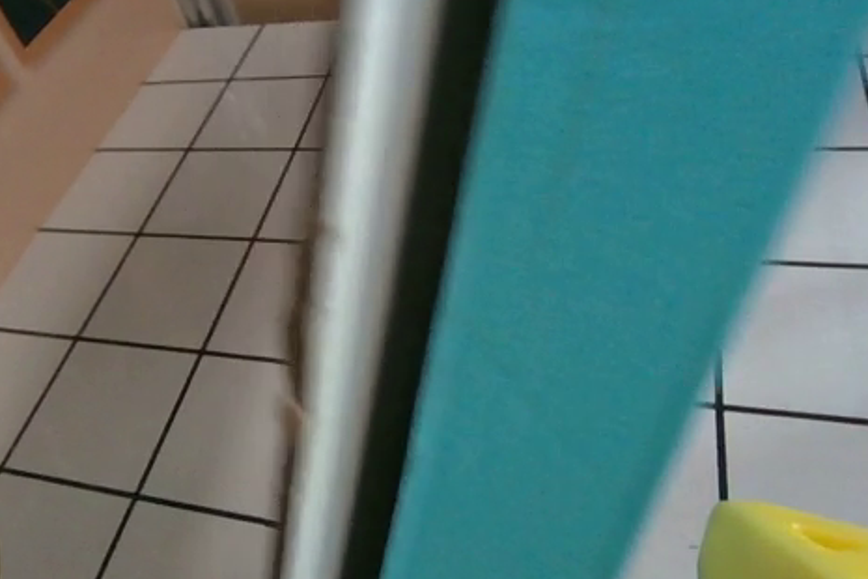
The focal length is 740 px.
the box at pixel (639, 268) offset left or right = Right 2.3 cm.
